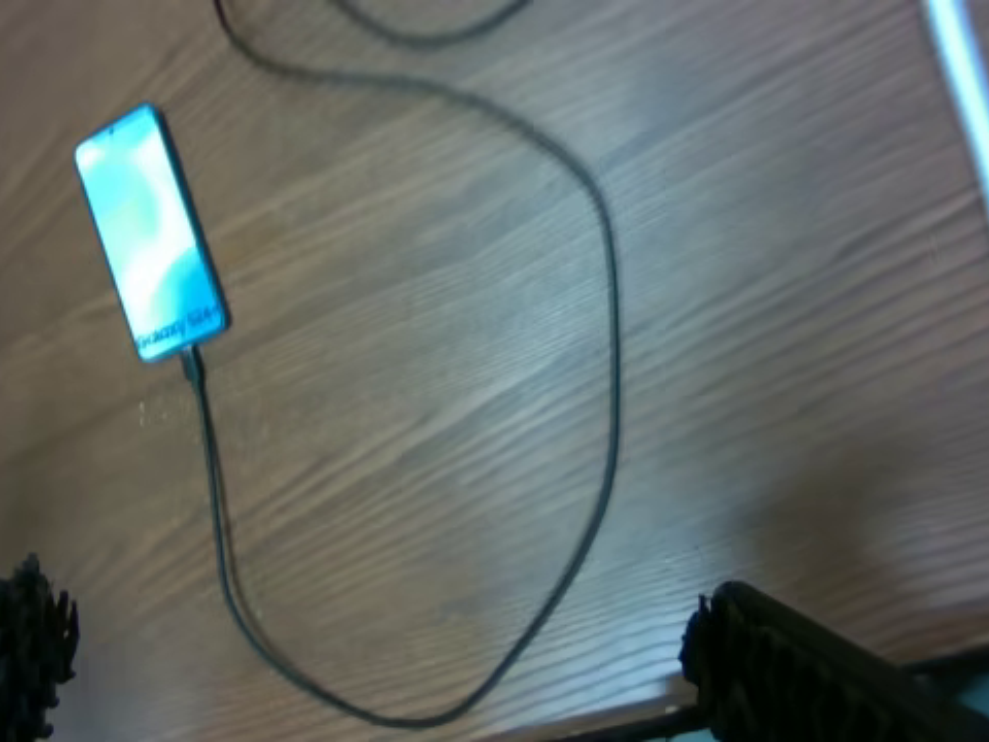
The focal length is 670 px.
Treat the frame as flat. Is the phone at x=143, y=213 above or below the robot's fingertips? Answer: above
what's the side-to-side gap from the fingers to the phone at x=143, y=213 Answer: 17.0cm to the left
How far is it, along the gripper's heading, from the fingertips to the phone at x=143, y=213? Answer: approximately 37.0cm
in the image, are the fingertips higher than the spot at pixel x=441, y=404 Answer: no
